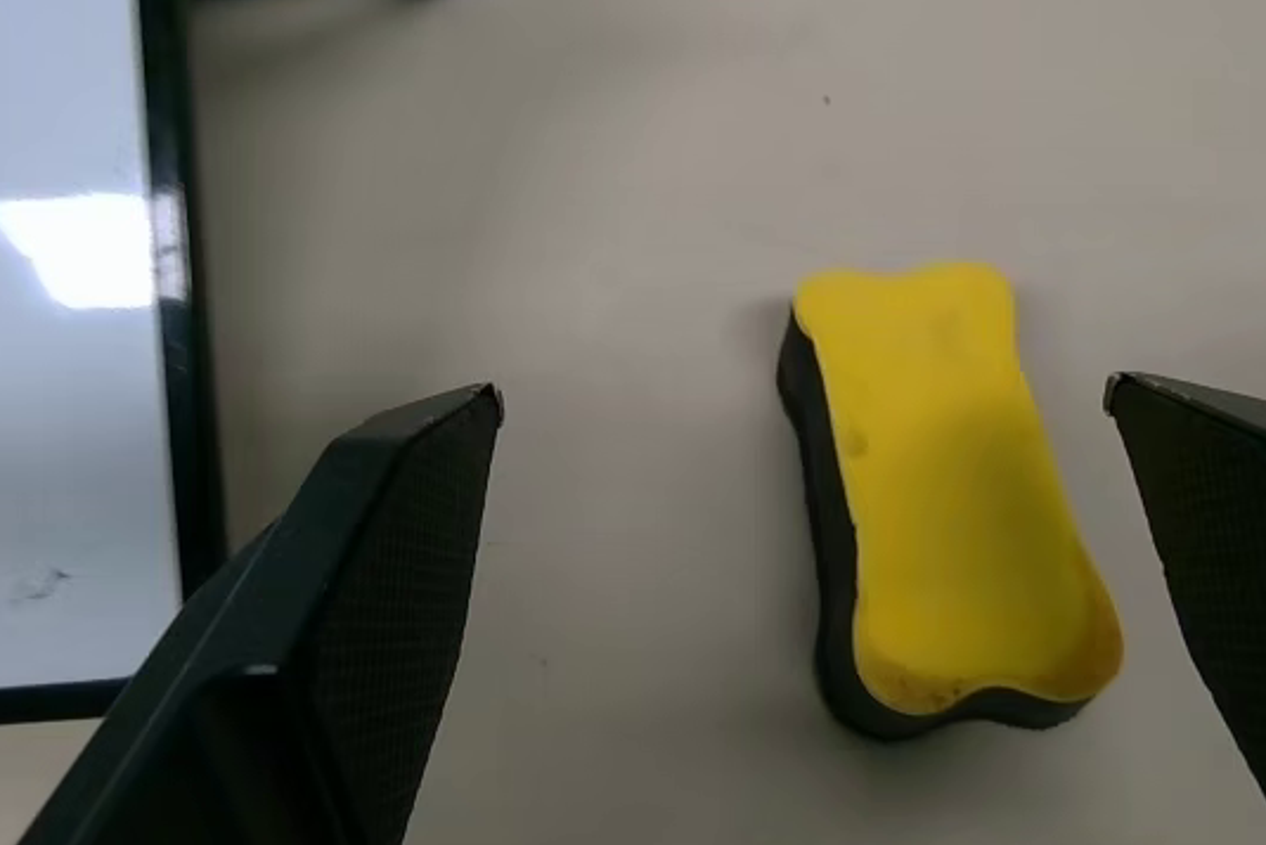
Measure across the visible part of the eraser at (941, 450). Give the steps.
Actual size ≈ 6.7 cm
Edges: (917, 269), (977, 717)
Apparent size = √((977 − 917)² + (717 − 269)²) = 452 px
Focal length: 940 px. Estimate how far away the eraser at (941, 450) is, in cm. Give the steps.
Depth = focal length × actual size ÷ apparent size = 940 × 6.7 ÷ 452 = 13.9 cm
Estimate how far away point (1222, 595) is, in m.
0.081
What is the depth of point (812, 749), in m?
0.138
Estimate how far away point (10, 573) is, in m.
0.112
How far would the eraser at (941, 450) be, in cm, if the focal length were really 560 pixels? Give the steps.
Depth = focal length × actual size ÷ apparent size = 560 × 6.7 ÷ 452 = 8.3 cm
